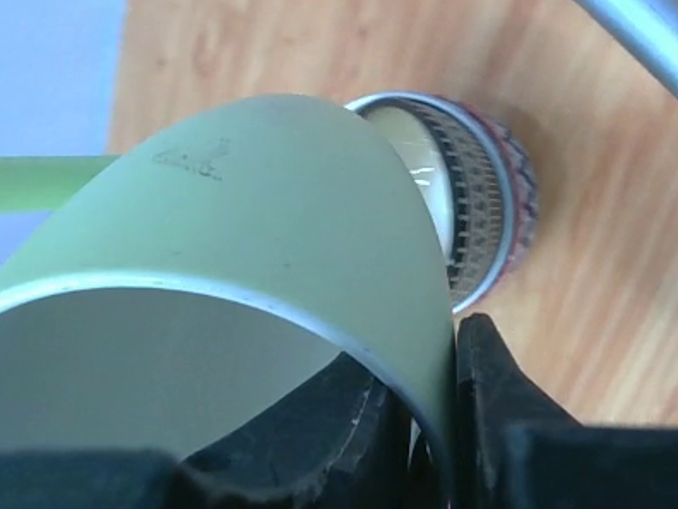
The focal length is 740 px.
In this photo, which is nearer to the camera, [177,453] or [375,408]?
[375,408]

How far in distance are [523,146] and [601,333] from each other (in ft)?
0.372

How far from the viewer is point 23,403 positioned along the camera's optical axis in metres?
0.142

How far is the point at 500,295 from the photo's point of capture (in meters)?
0.436

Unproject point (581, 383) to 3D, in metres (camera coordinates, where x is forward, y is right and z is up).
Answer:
(0.401, 0.137, -0.073)

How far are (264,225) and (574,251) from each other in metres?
0.312

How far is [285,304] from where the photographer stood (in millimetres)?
100

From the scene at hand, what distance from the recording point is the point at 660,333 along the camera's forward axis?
1.175 ft

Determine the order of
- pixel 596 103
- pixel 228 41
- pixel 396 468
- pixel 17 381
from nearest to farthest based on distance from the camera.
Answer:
pixel 396 468 < pixel 17 381 < pixel 596 103 < pixel 228 41

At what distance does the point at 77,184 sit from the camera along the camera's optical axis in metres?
0.166

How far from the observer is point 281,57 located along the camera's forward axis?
56.8cm

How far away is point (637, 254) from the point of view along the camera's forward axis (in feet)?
1.184

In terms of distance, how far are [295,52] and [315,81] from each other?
1.27 inches

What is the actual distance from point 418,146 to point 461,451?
241 mm

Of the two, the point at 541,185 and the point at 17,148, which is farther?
the point at 17,148

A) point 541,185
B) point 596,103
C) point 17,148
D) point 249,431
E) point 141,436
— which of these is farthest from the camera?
point 17,148

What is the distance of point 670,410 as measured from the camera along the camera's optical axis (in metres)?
0.360

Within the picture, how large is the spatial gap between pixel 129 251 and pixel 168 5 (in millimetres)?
636

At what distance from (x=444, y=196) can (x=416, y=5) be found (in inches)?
7.38

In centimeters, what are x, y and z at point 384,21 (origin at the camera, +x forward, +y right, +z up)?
(47.8, 3.1, 15.2)

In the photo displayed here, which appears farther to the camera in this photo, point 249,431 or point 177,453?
point 177,453

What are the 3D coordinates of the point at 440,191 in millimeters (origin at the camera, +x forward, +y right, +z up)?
(320, 46, 28)

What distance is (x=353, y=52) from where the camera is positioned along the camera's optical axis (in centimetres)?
50.6
